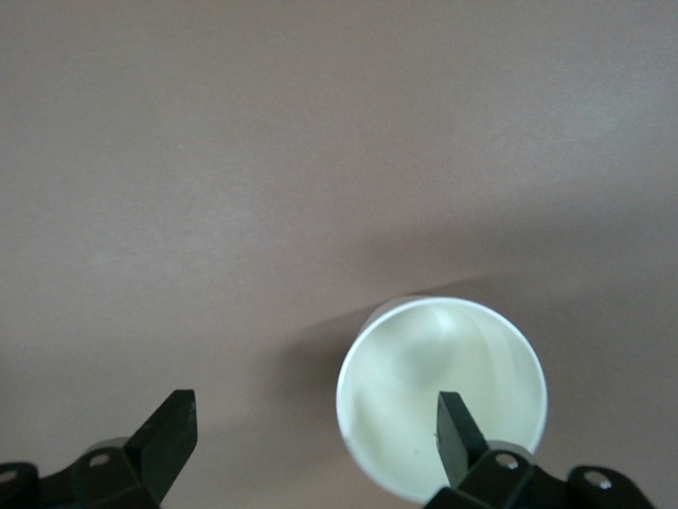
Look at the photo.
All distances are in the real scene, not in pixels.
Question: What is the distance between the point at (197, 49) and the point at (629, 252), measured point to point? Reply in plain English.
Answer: Approximately 10.6 inches.

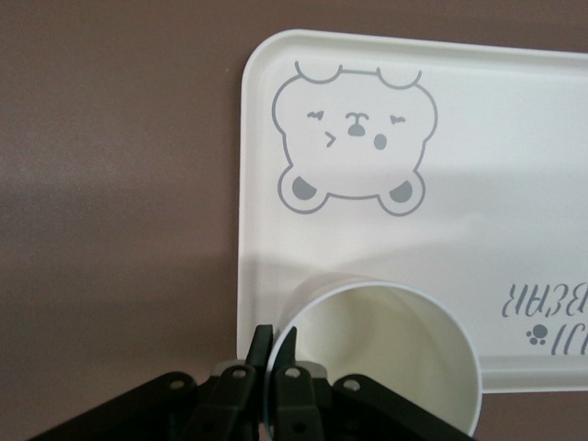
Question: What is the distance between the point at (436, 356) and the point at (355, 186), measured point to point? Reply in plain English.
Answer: Approximately 4.2 inches.

